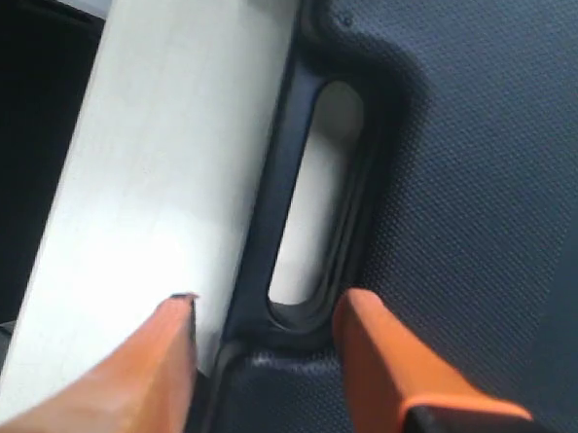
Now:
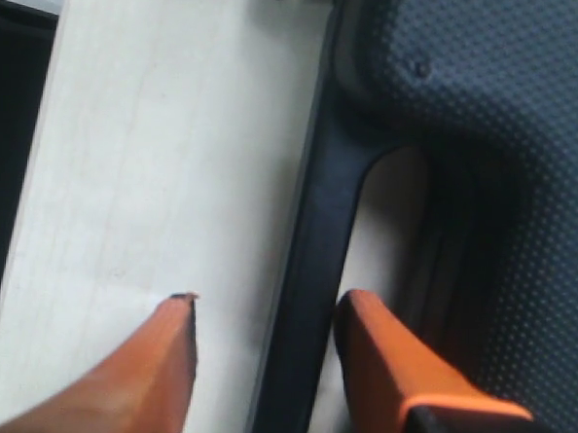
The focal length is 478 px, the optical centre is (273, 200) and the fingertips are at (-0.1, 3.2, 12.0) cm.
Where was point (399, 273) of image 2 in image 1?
[340, 189]
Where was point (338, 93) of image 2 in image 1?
[301, 40]
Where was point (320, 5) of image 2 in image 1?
out of view
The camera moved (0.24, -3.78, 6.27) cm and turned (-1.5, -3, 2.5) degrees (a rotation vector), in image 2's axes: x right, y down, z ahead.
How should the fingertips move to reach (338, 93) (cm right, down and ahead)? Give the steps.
Match in image 1: (301, 40)
Lens distortion: small
Corrected for the turn = (301, 40) rotated by (1.5, 3, -2.5) degrees = (319, 24)
Shift in y = 24 - 93 = -69 px
Pixels from centre = 24 - 200 = -176 px
Depth = (focal length * move down - pixels from centre * move ahead) / shift = (478 * (-3.78) - (-176) * 6.27) / (-69) = (-1806.84 - (-1103.52)) / (-69) = -703.32 / (-69) = 10.2 cm
Right of the camera = (x - centre x) * depth / focal length = (338 - 273) * 10.2 / 478 = 1.4 cm
Down from the camera = (y - centre y) * depth / focal length = (93 - 200) * 10.2 / 478 = -2.3 cm
From the fingertips = (right, down, depth) - fingertips = (1.4, -2.3, 10.2) - (-0.1, 3.2, 12.0) = (1.5, -5.5, -1.8) cm
Is that point where the fingertips would close? no
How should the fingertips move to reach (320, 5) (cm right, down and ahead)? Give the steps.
Match in image 1: out of view, so can't triangulate
Depth by eye: about 13.7 cm
Right of the camera = (x - centre x) * depth / focal length = (320 - 273) * 13.7 / 478 = 1.3 cm
Down from the camera = (y - centre y) * depth / focal length = (5 - 200) * 13.7 / 478 = -5.6 cm
From the fingertips = (right, down, depth) - fingertips = (1.3, -5.6, 13.7) - (-0.1, 3.2, 12.0) = (1.4, -8.8, 1.7) cm
Is that point where the fingertips would close? no
